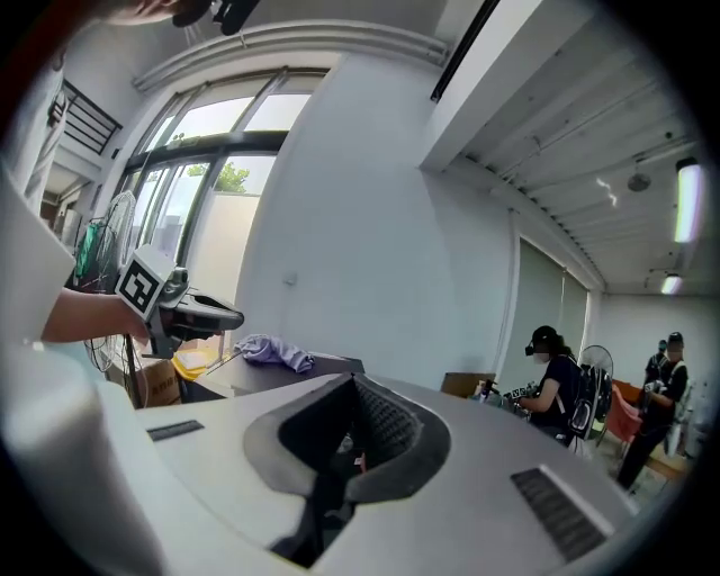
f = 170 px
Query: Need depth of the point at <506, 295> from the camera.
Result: approx. 132 centimetres
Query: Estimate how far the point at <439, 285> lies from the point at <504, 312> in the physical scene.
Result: approx. 81 centimetres
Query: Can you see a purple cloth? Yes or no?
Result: yes
